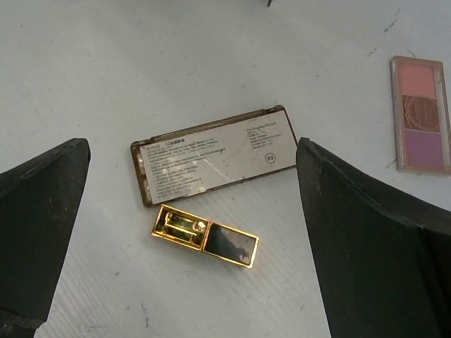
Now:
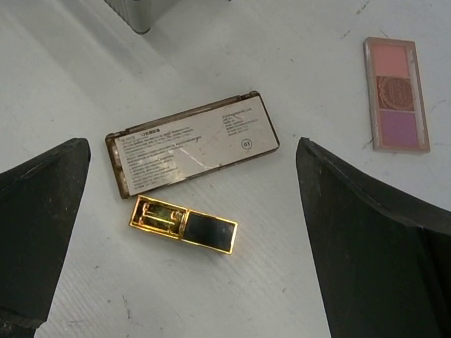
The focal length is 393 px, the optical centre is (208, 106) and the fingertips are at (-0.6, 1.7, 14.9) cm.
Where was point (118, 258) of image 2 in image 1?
[138, 266]
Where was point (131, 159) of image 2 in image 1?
[155, 168]
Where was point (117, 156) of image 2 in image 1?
[141, 164]
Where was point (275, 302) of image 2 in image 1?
[293, 319]
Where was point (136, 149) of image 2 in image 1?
[160, 158]
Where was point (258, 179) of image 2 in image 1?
[280, 194]
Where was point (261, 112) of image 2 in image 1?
[285, 127]
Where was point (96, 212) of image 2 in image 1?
[118, 219]
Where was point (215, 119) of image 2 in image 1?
[239, 132]
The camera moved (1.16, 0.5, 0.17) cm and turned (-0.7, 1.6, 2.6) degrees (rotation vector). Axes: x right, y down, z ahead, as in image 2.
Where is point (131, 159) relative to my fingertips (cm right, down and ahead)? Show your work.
In image 1: (155, 168)
Lens distortion: small
Corrected for the turn = (155, 168) rotated by (0.7, -1.6, -2.6) degrees = (147, 166)
Shift in x = 147 - 131 = 16 px
Pixels from centre = 147 - 208 = -61 px
Depth = (focal length · move right - pixels from centre · move ahead) / shift = (393 · 1.16 - (-61) · 0.17) / 16 = (455.88 - (-10.37)) / 16 = 466.25 / 16 = 29.1 cm
Right of the camera = (x - centre x) · depth / focal length = (131 - 208) · 29.1 / 393 = -5.7 cm
Down from the camera = (y - centre y) · depth / focal length = (159 - 106) · 29.1 / 393 = 3.9 cm
From the fingertips = (right, down, depth) - fingertips = (-5.7, 3.9, 29.1) - (-0.6, 1.7, 14.9) = (-5.1, 2.2, 14.2) cm
Would closing now pinch that exact spot? no
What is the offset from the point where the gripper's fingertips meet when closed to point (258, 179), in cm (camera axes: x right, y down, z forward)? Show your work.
In image 1: (280, 194)
Lens distortion: small
Corrected for the turn = (280, 194) rotated by (0.7, -1.6, -2.6) degrees = (272, 185)
Shift in x = 272 - 258 = 14 px
Pixels from centre = 272 - 208 = 64 px
Depth = (focal length · move right - pixels from centre · move ahead) / shift = (393 · 1.16 - 64 · 0.17) / 14 = (455.88 - 10.88) / 14 = 445 / 14 = 31.8 cm
Right of the camera = (x - centre x) · depth / focal length = (258 - 208) · 31.8 / 393 = 4.0 cm
Down from the camera = (y - centre y) · depth / focal length = (179 - 106) · 31.8 / 393 = 5.9 cm
From the fingertips = (right, down, depth) - fingertips = (4.0, 5.9, 31.8) - (-0.6, 1.7, 14.9) = (4.6, 4.2, 16.9) cm
Would closing now pinch that exact spot? no
